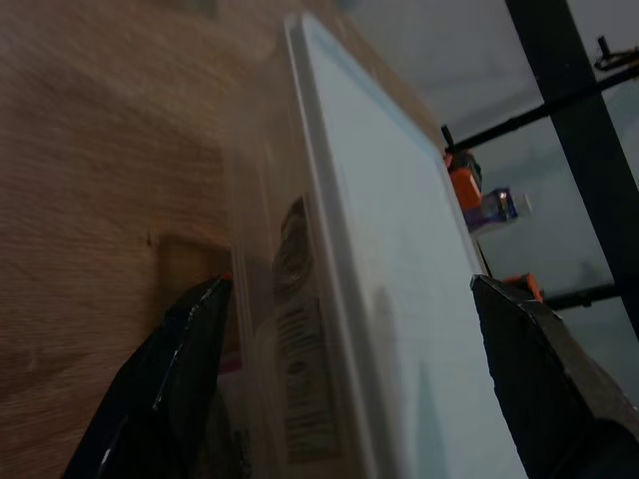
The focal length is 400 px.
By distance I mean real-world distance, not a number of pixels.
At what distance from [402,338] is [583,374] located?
0.059 metres

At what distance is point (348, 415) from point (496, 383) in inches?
1.42

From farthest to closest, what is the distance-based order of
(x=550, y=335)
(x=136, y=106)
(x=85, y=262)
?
(x=136, y=106) > (x=85, y=262) > (x=550, y=335)

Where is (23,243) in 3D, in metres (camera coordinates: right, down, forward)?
(-0.101, 0.001, 0.134)

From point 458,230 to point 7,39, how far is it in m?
0.233

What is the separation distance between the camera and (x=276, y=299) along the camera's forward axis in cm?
12.3

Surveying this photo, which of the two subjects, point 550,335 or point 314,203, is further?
point 314,203

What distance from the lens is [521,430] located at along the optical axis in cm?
8.2

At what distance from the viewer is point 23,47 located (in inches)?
6.24

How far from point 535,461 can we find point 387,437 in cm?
3.1

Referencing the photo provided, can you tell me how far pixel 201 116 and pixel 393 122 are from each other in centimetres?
11.7

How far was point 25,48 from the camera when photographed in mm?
159

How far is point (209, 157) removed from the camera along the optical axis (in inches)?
9.29

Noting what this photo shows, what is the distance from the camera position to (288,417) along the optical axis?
107 mm

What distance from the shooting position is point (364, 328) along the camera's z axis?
10.5cm

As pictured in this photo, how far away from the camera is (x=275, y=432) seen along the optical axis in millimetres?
109

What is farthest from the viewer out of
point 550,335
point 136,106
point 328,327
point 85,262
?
point 136,106

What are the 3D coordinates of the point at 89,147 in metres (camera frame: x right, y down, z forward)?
(-0.099, -0.040, 0.170)

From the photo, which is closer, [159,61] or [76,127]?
[76,127]

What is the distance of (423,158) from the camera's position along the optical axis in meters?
0.241

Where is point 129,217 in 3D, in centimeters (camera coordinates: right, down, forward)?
(-8.4, -1.0, 17.5)

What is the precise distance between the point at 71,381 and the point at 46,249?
0.047m
